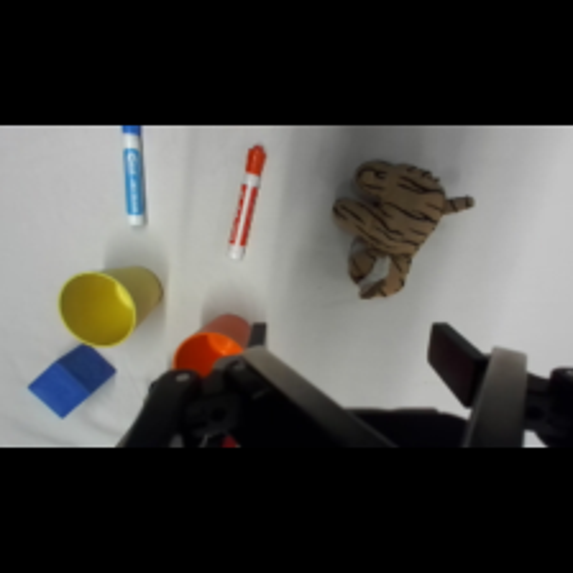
camera range to the tiger seen at <387, 223> (cm): 29
the spot at pixel <423, 208>/the red marker seen at <246, 198> closer to camera: spot at pixel <423, 208>
nearer to lens (the spot at pixel <408, 226> / the spot at pixel <65, 139>): spot at pixel <408, 226>
3D distance between the tiger seen at <387, 223> and the red marker seen at <246, 198> (cm): 15
camera range to the spot at pixel <290, 175> (cm): 34
est. distance the spot at pixel <543, 323> to the spot at pixel <65, 139> (cm): 59
the spot at pixel <543, 323> z distance from camera (cm): 36
camera range to the spot at pixel <315, 162> (cm): 33
